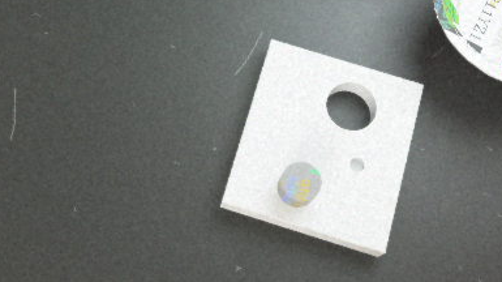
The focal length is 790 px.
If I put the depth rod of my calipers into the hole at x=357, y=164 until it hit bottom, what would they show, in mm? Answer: 3 mm
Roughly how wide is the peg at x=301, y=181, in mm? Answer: 16 mm
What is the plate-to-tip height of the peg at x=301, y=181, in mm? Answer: 13 mm
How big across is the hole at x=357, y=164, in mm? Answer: 6 mm
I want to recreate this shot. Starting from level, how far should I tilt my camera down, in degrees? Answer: 74°
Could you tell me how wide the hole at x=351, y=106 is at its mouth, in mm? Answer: 22 mm
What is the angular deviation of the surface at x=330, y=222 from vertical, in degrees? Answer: 90°
